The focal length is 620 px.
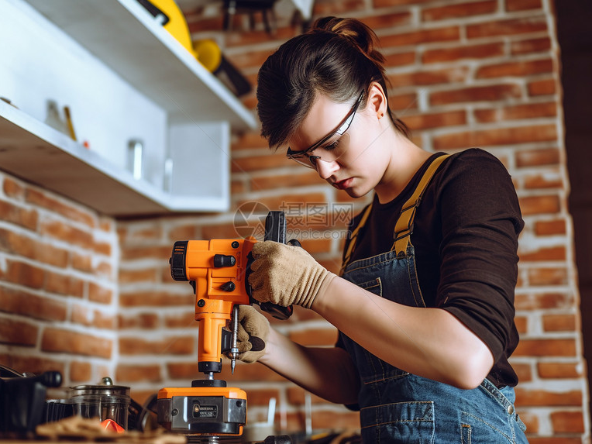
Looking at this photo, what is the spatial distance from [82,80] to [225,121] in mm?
524

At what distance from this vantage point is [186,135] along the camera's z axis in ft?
7.09

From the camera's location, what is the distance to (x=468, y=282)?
0.98 m

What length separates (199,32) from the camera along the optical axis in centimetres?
226

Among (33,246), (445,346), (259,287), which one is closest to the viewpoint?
(445,346)

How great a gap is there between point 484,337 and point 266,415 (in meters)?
1.12

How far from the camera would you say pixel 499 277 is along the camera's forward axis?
1.00m

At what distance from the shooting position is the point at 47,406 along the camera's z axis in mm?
1174

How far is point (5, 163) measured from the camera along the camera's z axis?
1.52 metres

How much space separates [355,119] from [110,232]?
3.86 ft

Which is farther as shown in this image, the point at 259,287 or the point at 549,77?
the point at 549,77

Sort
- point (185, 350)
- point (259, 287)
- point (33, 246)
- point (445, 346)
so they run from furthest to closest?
point (185, 350)
point (33, 246)
point (259, 287)
point (445, 346)

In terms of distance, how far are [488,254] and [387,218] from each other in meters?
0.35

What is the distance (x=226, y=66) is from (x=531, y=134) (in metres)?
0.98

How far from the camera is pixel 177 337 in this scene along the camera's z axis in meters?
2.03

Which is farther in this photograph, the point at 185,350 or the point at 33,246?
the point at 185,350

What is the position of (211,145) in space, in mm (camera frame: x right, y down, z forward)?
(-289, -264, 2124)

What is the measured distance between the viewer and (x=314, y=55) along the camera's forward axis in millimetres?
1219

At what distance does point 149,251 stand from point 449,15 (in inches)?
50.0

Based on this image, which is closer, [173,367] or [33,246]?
[33,246]

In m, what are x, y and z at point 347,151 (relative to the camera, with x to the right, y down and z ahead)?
(0.10, -0.14, 1.25)

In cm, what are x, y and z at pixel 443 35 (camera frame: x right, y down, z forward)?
(48, -61, 201)

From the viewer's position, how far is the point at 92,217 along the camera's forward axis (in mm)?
1999
